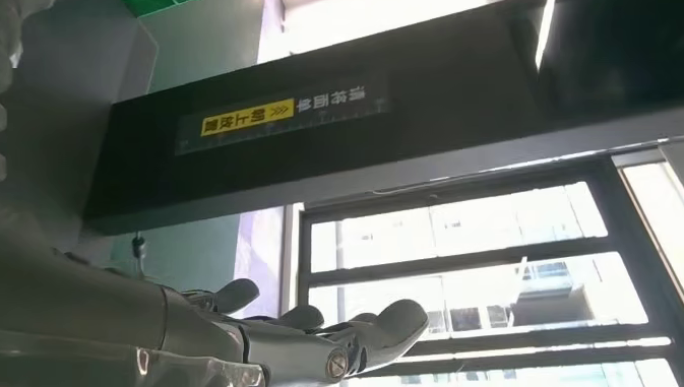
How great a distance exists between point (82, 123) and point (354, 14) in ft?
12.511

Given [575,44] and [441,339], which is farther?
[441,339]

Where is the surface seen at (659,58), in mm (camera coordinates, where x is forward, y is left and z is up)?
(340, -231, 99)

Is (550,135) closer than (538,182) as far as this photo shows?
Yes

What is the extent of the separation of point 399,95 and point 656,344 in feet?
8.625

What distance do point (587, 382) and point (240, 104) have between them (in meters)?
2.640

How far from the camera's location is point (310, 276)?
3.376 meters

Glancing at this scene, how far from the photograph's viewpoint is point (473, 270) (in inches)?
117.49

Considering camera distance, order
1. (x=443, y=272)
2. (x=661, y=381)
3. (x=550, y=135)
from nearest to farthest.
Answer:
(x=550, y=135) < (x=661, y=381) < (x=443, y=272)

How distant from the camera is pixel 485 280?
2.927 m

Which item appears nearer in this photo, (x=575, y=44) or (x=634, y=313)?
(x=575, y=44)

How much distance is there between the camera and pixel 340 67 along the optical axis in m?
0.409

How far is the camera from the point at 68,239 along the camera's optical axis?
1.255ft

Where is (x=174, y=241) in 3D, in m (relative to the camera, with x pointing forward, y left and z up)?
(0.583, 0.231, -0.066)

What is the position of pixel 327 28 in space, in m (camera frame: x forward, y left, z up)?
(3.964, 0.135, 1.478)

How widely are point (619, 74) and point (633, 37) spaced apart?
0.122 feet

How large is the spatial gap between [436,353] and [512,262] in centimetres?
76.3

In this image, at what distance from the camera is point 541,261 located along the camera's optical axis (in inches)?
111.35

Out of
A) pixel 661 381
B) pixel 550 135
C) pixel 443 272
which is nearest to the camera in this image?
pixel 550 135

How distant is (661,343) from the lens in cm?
231.9

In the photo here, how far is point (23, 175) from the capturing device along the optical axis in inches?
13.65

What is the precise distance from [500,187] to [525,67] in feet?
9.871

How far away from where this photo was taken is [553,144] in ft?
1.141
